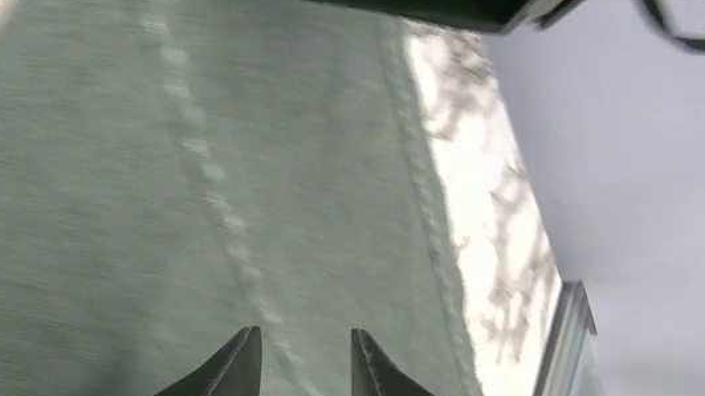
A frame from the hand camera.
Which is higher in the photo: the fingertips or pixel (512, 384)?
the fingertips
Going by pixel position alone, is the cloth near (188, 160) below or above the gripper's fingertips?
above
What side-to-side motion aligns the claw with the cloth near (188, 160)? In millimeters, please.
48 millimeters to the left
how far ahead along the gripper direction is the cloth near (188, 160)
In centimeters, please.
8.4 centimeters
